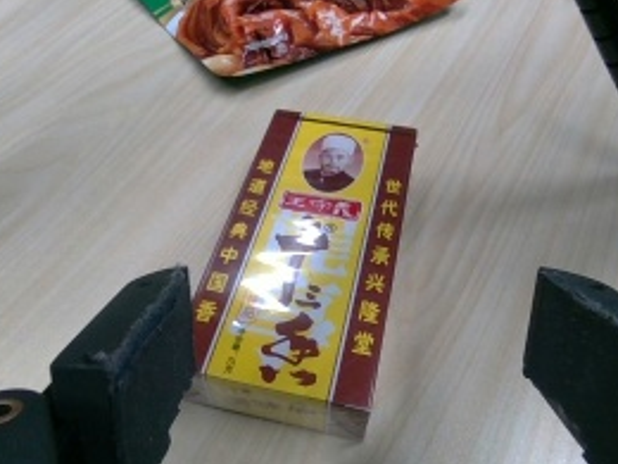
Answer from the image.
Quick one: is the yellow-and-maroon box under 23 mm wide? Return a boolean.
false
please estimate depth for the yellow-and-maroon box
162 mm
